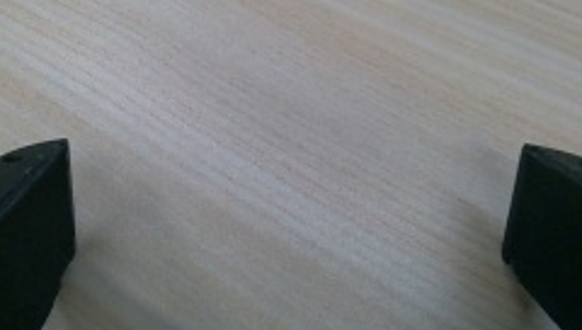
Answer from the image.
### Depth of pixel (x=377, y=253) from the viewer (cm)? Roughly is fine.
The depth is 11 cm.

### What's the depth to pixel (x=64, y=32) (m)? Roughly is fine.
Somewhere near 0.12 m.

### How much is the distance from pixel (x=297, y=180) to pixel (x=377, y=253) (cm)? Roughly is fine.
Best guess: 2 cm.

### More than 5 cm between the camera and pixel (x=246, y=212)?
yes

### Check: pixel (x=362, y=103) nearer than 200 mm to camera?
yes

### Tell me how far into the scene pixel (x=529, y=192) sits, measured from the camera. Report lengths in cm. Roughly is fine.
I'd estimate 9 cm.

